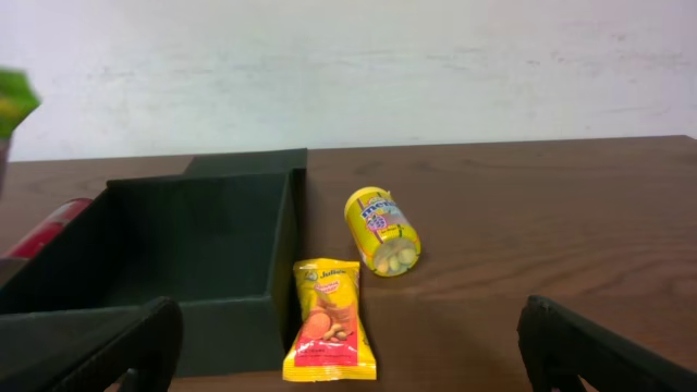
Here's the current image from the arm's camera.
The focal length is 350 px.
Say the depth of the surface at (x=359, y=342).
25.4 centimeters

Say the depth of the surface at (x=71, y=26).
53.6 centimeters

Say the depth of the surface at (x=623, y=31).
50.9 centimeters

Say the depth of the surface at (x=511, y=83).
55.2 centimeters

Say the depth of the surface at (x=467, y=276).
33.7 centimeters

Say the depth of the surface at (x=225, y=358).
25.0 centimeters

